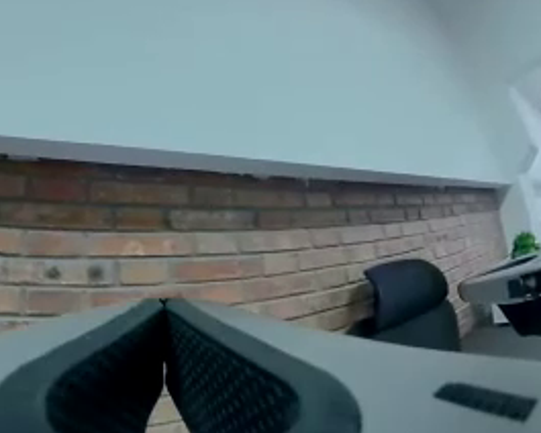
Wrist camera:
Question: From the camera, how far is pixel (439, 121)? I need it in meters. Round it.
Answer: Approximately 1.43 metres.

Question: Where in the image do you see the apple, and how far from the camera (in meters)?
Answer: This photo doesn't show any apple.

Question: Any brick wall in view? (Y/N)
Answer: Y.

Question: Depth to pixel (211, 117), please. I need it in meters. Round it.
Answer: Approximately 0.64 metres.

